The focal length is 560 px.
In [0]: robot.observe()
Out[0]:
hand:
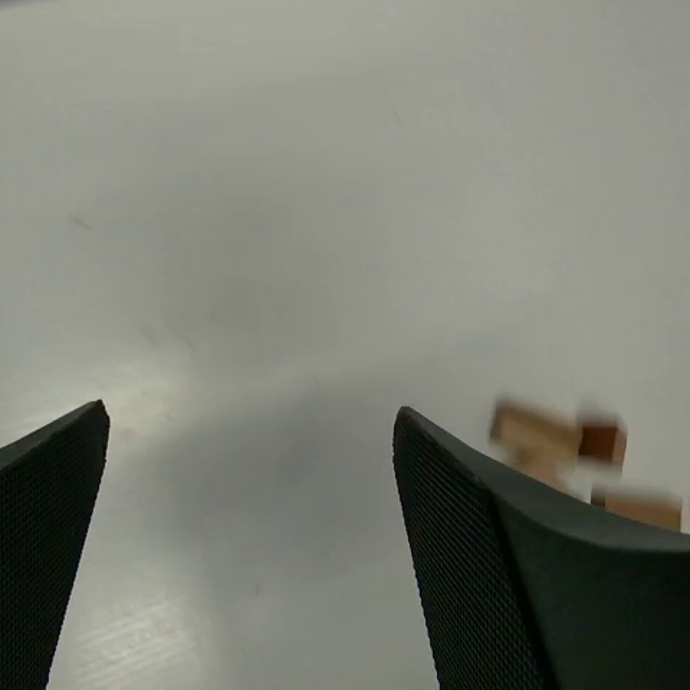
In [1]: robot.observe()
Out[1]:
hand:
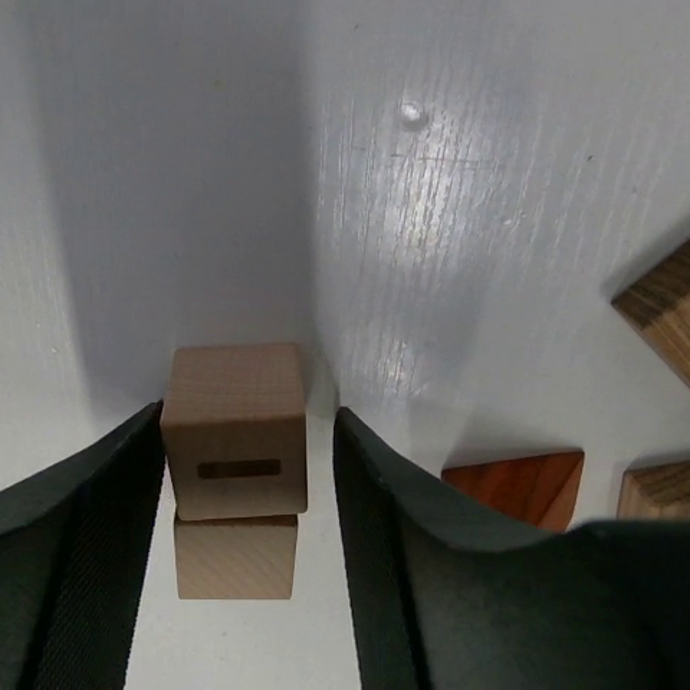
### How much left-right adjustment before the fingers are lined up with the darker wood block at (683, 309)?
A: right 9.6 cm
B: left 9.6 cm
A

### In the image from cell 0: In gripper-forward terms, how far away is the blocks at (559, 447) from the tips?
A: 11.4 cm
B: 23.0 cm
A

